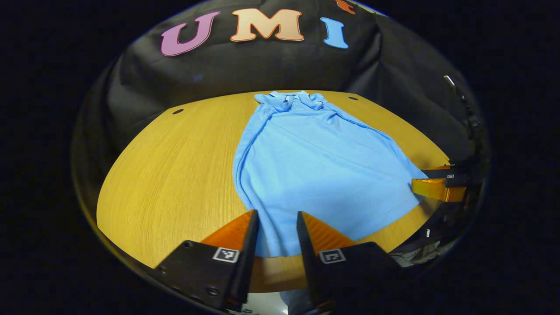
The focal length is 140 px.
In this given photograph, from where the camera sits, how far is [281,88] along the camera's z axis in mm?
625

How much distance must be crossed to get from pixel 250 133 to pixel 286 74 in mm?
511

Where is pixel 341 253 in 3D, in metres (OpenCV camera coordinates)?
(0.038, 0.066, 0.061)

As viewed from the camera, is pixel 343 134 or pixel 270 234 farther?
pixel 343 134

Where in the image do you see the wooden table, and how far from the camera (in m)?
(175, 166), 0.204 m

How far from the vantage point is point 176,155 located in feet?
0.744

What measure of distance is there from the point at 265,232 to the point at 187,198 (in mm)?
122

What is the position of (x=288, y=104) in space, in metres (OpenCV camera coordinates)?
(0.026, -0.185, 0.384)

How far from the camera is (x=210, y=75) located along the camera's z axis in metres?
0.475

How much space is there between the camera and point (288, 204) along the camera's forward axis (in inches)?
6.33

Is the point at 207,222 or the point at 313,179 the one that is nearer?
the point at 207,222

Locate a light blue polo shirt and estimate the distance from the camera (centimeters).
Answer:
(319,162), 21.4 centimeters

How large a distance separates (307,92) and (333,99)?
15.6 centimetres

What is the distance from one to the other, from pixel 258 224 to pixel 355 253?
0.332ft

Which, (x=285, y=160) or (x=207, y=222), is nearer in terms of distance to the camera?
(x=207, y=222)

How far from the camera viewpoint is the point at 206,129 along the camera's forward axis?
0.304 meters

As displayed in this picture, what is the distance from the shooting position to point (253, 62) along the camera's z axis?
0.486 meters

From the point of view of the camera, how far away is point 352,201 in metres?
0.158

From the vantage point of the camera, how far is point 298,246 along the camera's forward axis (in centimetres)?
11.9
